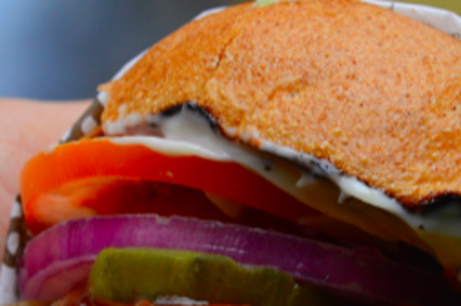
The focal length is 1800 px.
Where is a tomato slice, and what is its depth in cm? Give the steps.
Position in the image: (137, 183)
Edge pixels: (20, 179), (305, 208)
Size in the image = sqrt((305 - 20)^2 + (208 - 179)^2) = 286 px
Real size: about 4.7 cm
Distance = focal length * real size / size in the image = 1800 * 4.7 / 286 = 29.6 cm
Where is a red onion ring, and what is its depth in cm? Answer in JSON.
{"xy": [235, 243], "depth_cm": 28.2}
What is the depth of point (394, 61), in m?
0.284
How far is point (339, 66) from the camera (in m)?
0.281
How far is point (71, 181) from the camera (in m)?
0.299
